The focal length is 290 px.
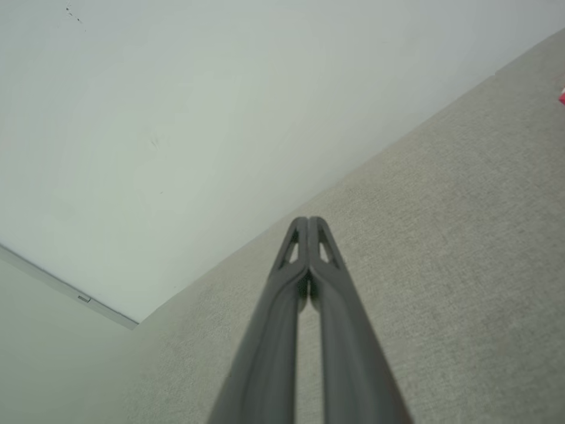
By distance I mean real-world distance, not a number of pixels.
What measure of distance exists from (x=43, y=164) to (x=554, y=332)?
97.5 centimetres

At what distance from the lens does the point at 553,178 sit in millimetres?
189

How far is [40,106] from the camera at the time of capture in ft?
2.160

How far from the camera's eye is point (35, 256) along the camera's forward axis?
948 millimetres

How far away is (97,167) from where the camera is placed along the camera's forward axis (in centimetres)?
73.1

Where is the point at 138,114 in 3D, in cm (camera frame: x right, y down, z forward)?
(-31.3, -21.1, 64.1)

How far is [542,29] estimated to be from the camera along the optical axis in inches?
17.88

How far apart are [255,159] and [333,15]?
322 mm

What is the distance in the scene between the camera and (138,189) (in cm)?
75.5

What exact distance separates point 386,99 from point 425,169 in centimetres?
31.6

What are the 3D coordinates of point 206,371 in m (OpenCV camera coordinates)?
(-0.085, 0.180, 0.330)

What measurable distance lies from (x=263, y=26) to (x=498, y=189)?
1.584ft

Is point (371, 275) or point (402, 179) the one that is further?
point (402, 179)

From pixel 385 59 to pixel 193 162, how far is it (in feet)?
1.524

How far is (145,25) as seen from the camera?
1.771 feet

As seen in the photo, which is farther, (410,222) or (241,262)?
(241,262)

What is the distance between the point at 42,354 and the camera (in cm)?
86.5

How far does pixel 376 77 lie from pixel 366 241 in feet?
1.298

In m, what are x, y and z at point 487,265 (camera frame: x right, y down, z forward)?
(0.138, 0.036, 0.183)

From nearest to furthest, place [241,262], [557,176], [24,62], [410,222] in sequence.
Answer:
[557,176]
[410,222]
[241,262]
[24,62]

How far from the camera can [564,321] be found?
136 millimetres

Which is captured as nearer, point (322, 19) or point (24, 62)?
point (322, 19)

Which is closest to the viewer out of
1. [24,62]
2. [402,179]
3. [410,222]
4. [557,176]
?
[557,176]
